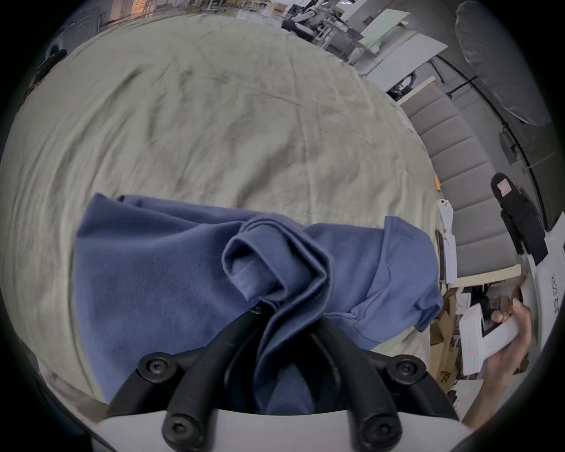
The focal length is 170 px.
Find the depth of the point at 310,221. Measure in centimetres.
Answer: 16.2
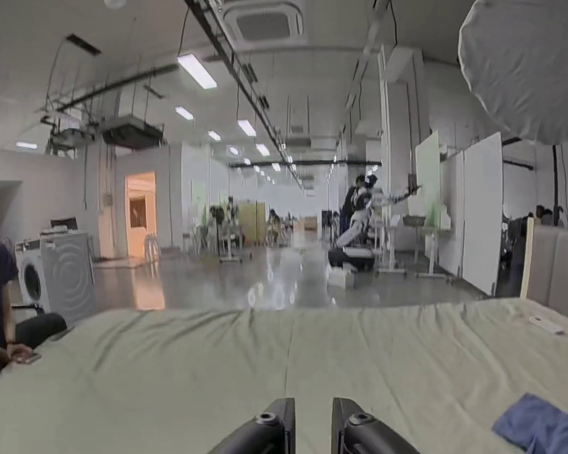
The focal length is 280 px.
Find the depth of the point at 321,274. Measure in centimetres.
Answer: 398.6
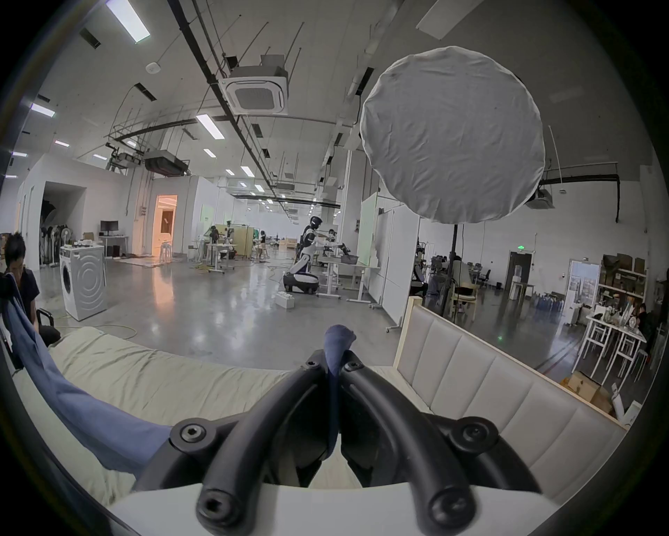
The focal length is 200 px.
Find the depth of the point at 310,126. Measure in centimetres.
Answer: 524.1
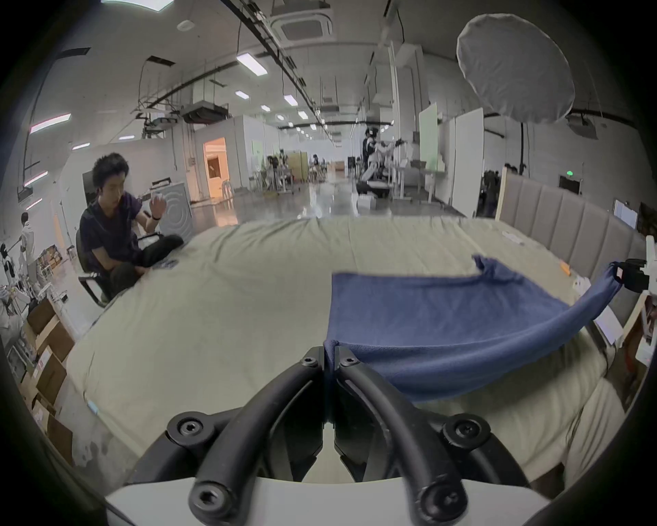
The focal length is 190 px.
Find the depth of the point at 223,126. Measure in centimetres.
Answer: 518.8
